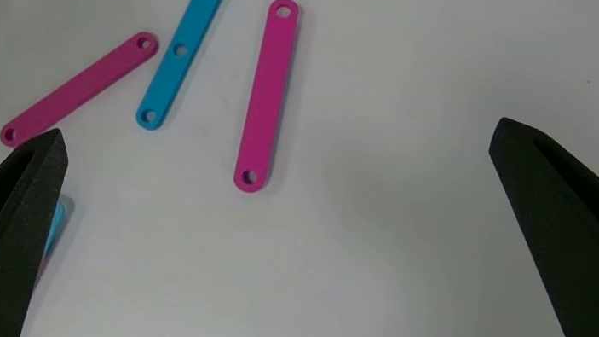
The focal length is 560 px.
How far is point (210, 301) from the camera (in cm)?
34.9
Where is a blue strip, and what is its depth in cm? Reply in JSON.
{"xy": [204, 4], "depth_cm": 38.6}
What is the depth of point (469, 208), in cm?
33.8
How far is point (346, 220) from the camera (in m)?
0.347
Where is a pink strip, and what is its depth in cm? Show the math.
Position in the image: (83, 87)
Edges: (2, 143), (155, 37)
Size in the image = √((155 - 2)² + (143 - 37)²) = 186 px
Actual size ≈ 13.3 cm
Depth = focal length × actual size / size in the image = 560 × 13.3 / 186 = 40.0 cm
